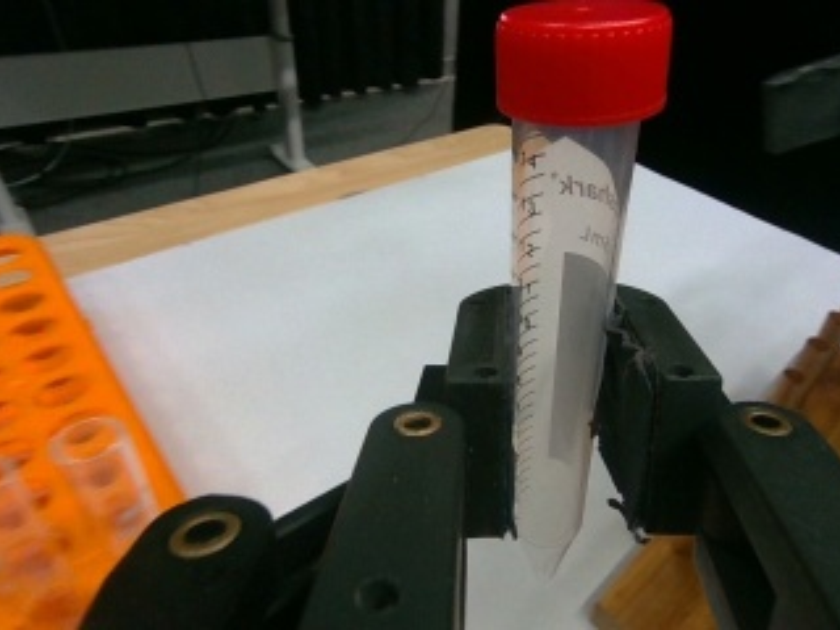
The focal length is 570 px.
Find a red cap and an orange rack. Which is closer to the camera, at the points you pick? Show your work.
Red cap: at (584, 51), depth: about 6.1 cm
Orange rack: at (30, 374), depth: about 22.2 cm
Compare the depths: 6.1 < 22.2
Answer: red cap
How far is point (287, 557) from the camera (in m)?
0.064
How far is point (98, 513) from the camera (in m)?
0.177
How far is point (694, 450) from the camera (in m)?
0.077
